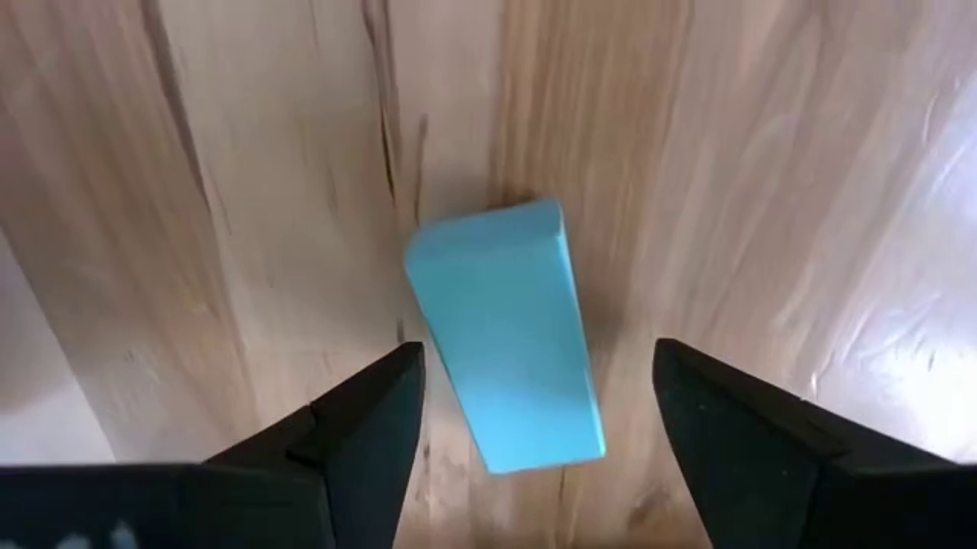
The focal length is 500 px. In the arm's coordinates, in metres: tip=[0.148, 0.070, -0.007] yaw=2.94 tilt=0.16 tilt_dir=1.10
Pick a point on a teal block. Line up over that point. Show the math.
Teal block: pixel (504, 339)
Going straight down, the gripper lands at: (545, 359)
Error right in the image: about -0.009 m
Error up in the image: about 0.013 m
Image right, in the arm's axes = (cos(yaw), sin(yaw)) = (cos(2.94), sin(2.94)) = (-0.980, 0.200)
Image up, in the arm's axes = (-sin(yaw), cos(yaw)) = (-0.200, -0.980)
Move = error right * image right + error up * image up = -0.009 * (-0.980, 0.200) + 0.013 * (-0.200, -0.980) = (0.006, -0.015) m
New position = tip + move = (0.148, 0.070) + (0.006, -0.015) = (0.154, 0.055) m
Length of the move = sqrt(0.006^2 + (-0.015)^2) = 0.016 m
Lined up before moving (within 0.02 m)? 0.016 < 0.02, so yes
